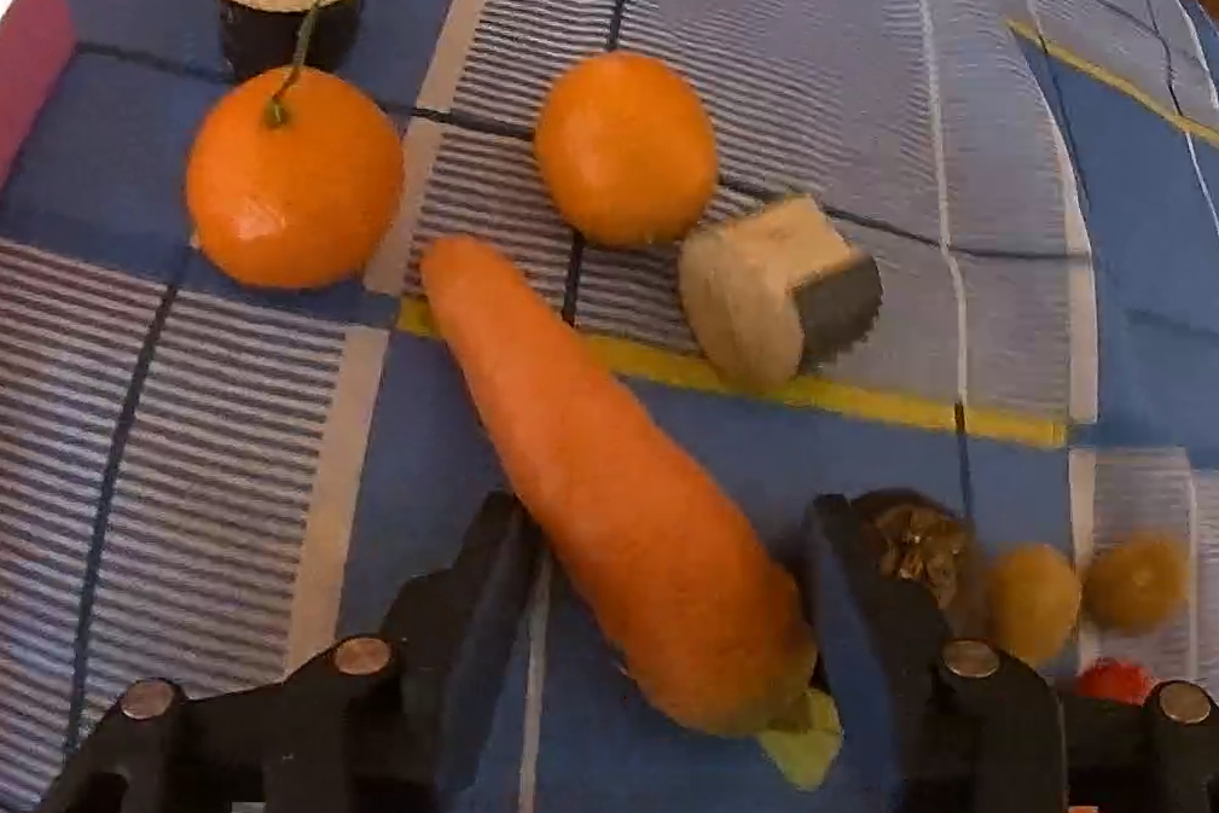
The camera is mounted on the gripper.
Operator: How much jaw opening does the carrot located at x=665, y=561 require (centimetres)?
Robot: Roughly 2.4 cm.
